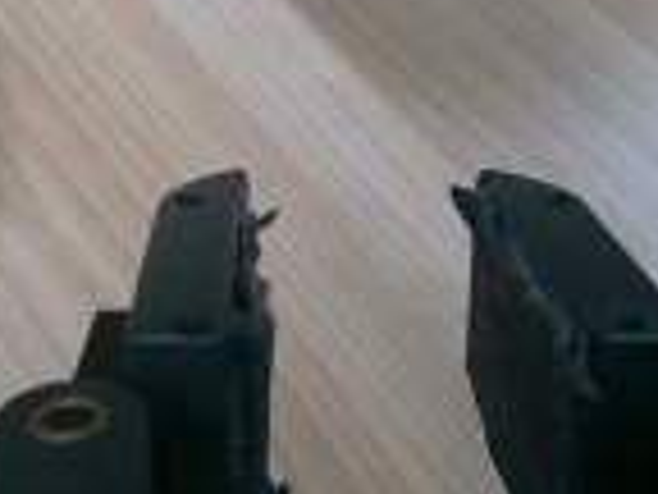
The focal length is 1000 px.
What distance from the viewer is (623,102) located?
6.56 inches

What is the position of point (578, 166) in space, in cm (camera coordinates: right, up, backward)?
(4.1, 1.3, -16.5)

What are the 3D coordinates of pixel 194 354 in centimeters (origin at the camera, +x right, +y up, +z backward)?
(-1.0, -0.8, -7.2)

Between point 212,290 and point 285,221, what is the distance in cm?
8.4

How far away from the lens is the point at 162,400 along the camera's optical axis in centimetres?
7.3

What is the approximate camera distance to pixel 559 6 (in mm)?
169

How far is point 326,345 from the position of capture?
159mm

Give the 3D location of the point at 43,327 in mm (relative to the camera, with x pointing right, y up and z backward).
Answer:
(-46, -13, -158)

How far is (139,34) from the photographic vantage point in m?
0.166

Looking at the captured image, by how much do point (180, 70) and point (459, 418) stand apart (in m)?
0.072

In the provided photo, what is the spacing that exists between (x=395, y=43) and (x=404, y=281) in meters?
0.040

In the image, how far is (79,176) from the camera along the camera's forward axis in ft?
0.531

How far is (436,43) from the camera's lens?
0.549 ft

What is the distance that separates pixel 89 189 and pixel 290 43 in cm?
4.2

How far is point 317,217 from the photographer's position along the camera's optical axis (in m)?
0.162

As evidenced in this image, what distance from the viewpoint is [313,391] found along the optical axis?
0.516 ft
